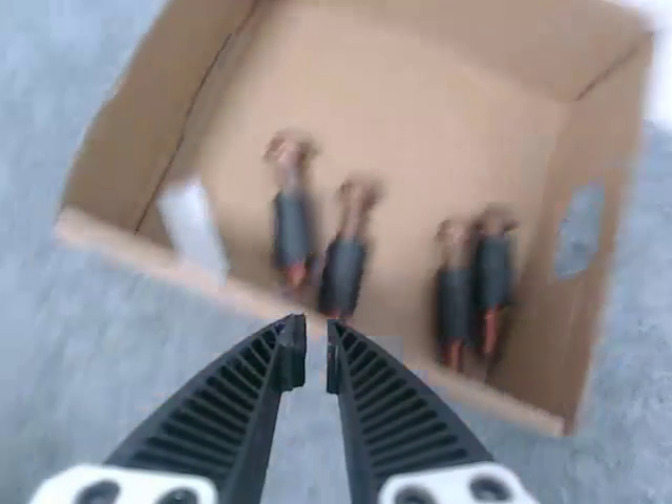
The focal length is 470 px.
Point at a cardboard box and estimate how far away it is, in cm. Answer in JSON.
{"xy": [477, 102], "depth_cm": 26.5}
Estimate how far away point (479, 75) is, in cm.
26.9
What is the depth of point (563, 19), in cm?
23.5
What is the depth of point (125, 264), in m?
0.219
